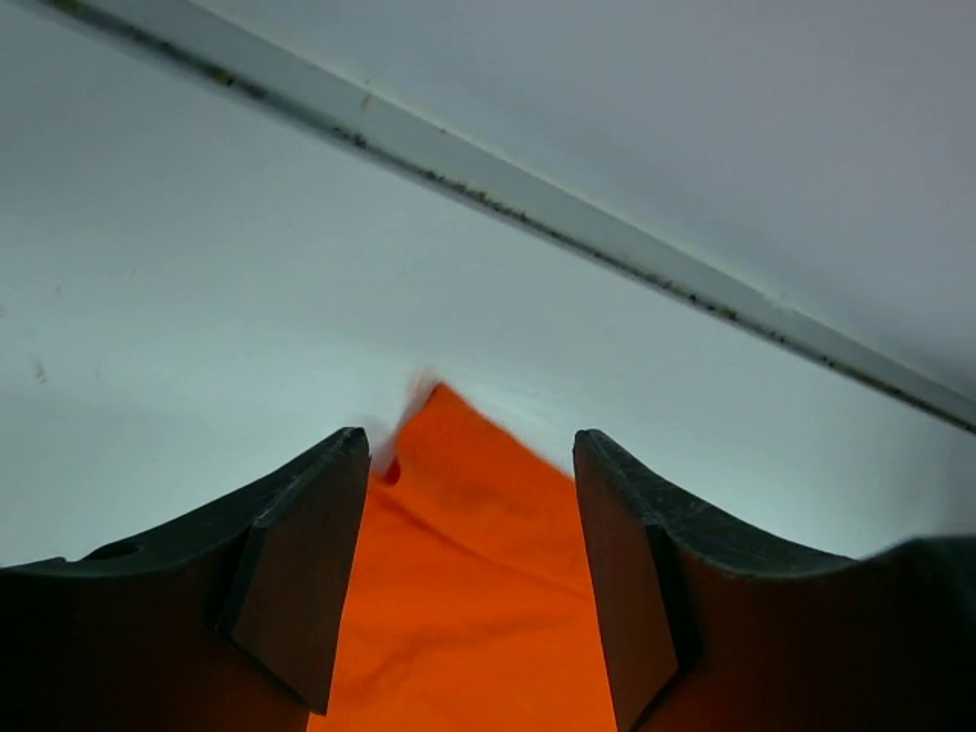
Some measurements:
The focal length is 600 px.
In the approach direction, what's the distance between the fingertips and the grey strip?
(a) 43 mm
(b) 95 mm
(c) 20 mm
(d) 207 mm
-> (d)
How far into the scene is the orange cloth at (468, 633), counting from the camera?
(a) 209 mm
(b) 322 mm
-> (b)
Is the gripper pointing at the grey strip tightly enough, meaning within 39 mm?
(a) Yes
(b) No
-> (b)
How far sideways must you move the gripper to be aligned with the orange cloth? I need it in mm.
-> 7 mm to the left
